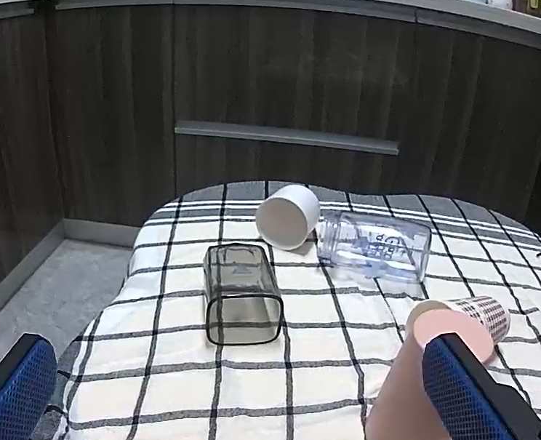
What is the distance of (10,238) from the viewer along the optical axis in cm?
106.1

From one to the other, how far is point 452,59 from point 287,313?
0.858 metres

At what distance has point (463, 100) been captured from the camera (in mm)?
1044

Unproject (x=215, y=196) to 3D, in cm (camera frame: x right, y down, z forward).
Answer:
(-8.3, -3.6, 67.3)

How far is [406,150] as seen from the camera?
1.130 meters

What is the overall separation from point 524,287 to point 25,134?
3.868 feet

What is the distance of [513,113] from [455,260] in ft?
2.311

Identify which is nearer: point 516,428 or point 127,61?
point 516,428

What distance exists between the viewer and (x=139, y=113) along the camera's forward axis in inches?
45.56

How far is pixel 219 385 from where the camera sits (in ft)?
1.160

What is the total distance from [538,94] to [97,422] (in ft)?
3.915

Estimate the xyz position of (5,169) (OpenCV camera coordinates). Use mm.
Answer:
(-676, -127, 998)

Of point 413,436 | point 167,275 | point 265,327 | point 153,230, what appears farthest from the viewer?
point 153,230

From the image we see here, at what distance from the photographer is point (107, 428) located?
299mm

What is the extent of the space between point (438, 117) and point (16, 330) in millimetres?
1223

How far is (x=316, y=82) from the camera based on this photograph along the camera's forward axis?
1.074 meters

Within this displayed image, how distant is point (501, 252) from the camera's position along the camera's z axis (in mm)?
574

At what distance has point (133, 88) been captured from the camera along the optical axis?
1125 millimetres

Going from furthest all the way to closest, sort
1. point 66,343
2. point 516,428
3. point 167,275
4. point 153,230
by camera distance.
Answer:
point 66,343
point 153,230
point 167,275
point 516,428

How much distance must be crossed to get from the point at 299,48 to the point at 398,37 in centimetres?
24.6

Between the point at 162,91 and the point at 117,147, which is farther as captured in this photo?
the point at 117,147

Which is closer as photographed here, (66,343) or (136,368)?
(136,368)

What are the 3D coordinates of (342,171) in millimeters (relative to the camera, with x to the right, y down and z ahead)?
(192, -128, 1175)
